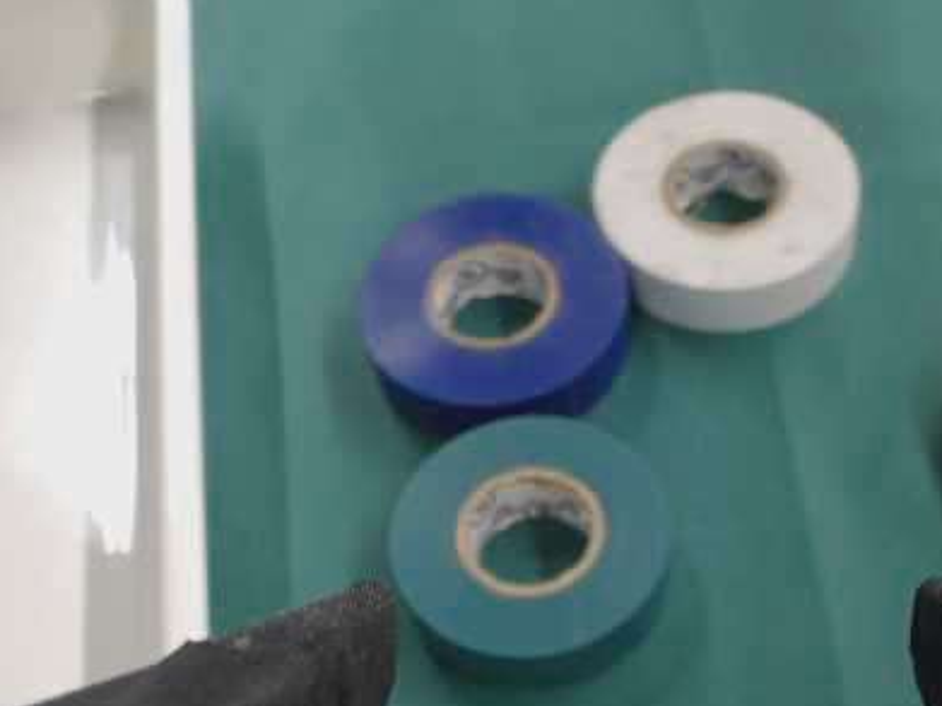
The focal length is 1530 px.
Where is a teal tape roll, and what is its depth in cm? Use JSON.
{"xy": [519, 471], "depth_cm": 39.3}
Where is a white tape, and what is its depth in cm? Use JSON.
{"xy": [711, 278], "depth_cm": 42.2}
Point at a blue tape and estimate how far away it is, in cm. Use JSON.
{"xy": [449, 381], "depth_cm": 40.7}
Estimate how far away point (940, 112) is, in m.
0.475
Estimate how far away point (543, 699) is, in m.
0.380
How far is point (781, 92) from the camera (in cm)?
48.2
